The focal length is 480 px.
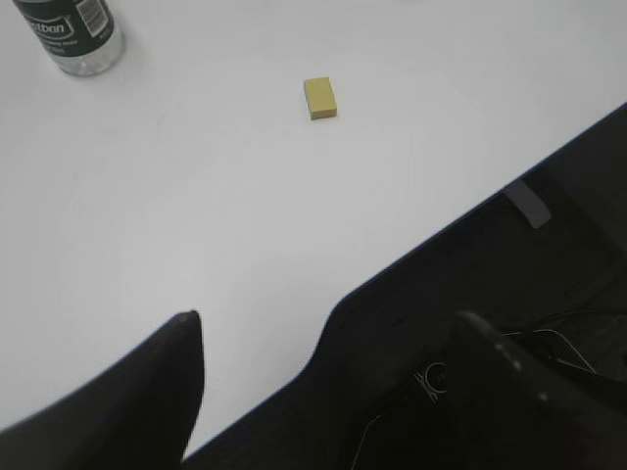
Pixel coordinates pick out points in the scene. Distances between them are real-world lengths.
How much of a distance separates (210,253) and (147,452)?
0.831 ft

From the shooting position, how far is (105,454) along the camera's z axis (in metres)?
0.070

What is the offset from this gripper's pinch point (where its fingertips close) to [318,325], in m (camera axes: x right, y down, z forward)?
(0.001, 0.036, 0.197)

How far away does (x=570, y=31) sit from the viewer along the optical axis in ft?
1.387

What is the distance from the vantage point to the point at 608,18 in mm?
430

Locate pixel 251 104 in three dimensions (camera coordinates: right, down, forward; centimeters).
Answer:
(-5.0, -9.1, 38.8)

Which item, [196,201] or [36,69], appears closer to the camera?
[196,201]

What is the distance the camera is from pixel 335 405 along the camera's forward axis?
92.1 cm

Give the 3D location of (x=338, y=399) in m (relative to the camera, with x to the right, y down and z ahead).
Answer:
(0.048, 0.348, 0.926)

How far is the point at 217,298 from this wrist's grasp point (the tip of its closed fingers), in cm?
21.5

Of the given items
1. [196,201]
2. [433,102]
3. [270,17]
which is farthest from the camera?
[270,17]

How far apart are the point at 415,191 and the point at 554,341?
0.625 meters

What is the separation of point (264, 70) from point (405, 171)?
14.6 centimetres

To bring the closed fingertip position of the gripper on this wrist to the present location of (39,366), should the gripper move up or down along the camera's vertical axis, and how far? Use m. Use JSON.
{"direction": "down", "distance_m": 0.058}

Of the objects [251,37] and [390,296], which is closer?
[251,37]

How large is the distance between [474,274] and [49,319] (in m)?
0.882

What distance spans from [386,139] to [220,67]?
0.151 meters

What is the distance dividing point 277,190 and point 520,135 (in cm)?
19.5

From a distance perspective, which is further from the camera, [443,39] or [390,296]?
[390,296]

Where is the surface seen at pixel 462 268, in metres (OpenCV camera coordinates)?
(0.321, 0.109, 1.036)

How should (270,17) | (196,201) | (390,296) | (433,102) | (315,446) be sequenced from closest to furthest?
(196,201), (433,102), (270,17), (315,446), (390,296)

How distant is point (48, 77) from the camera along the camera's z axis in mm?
395

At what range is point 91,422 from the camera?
0.072 metres

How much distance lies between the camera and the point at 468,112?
0.388 meters

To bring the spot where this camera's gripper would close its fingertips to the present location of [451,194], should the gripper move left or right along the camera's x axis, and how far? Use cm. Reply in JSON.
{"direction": "right", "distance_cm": 10.0}

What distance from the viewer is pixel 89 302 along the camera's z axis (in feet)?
1.052

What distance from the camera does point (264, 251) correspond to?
1.106 ft
